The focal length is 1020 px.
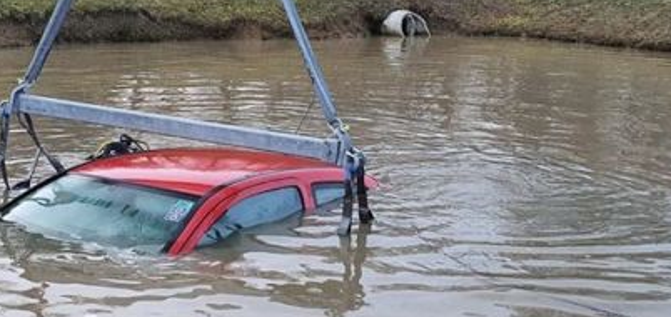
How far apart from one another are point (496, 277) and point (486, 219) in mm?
1694

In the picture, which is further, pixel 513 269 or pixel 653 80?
pixel 653 80

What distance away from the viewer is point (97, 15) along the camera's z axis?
28.4 m

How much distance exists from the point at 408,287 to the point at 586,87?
44.4 feet

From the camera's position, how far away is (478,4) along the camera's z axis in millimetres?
36056

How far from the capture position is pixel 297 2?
33.7 m

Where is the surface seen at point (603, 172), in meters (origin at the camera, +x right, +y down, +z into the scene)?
(2.77, 0.15, 10.93)

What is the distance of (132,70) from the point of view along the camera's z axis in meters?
20.8

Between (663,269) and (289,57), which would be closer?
(663,269)

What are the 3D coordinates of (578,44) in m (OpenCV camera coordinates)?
(7.14, -3.39, 30.95)

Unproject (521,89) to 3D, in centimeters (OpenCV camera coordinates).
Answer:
(336, -126, 1891)

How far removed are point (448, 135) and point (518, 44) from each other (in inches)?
728

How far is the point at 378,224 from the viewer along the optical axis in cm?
826

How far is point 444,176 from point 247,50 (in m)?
17.2

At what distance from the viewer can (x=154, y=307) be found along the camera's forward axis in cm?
599

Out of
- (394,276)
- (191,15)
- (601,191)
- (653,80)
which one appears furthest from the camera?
(191,15)

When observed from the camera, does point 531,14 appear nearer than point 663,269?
No

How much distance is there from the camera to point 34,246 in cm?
687

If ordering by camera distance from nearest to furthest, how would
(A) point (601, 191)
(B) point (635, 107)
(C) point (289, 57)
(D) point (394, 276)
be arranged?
1. (D) point (394, 276)
2. (A) point (601, 191)
3. (B) point (635, 107)
4. (C) point (289, 57)

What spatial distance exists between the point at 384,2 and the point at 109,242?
96.3 feet

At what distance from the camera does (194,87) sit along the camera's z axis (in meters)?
18.0

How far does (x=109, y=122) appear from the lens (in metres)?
7.50

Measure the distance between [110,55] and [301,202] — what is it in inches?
693
